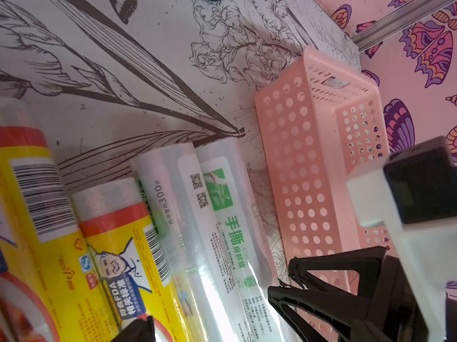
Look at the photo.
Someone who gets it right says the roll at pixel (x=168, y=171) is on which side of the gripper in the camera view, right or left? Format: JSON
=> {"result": "left"}
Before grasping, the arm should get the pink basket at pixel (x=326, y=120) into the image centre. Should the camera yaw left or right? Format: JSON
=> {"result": "right"}
